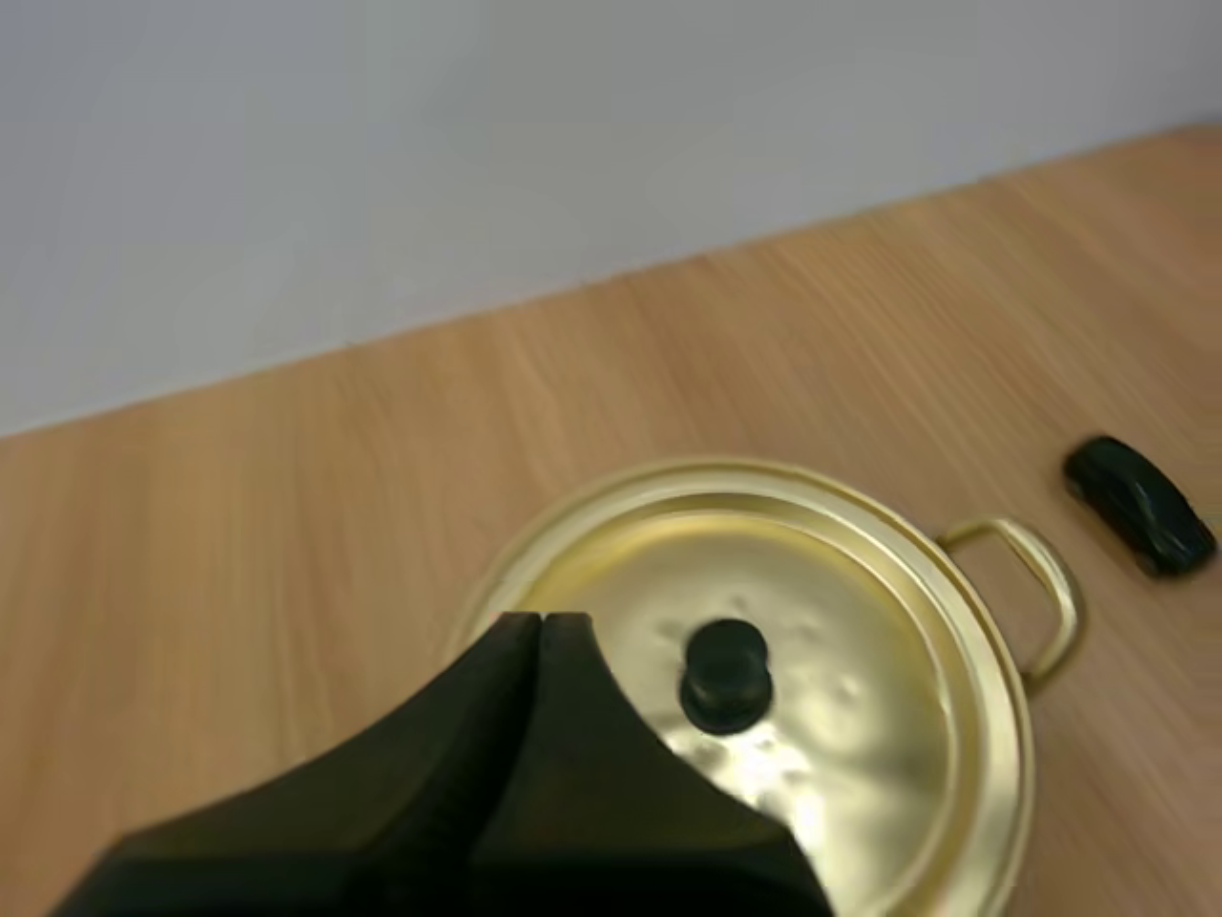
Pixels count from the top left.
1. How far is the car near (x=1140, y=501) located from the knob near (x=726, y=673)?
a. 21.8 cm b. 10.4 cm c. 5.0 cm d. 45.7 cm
a
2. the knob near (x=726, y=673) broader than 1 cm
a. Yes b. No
a
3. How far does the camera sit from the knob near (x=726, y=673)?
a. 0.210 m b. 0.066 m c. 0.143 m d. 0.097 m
a
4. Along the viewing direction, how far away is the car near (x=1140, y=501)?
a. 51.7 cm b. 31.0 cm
b
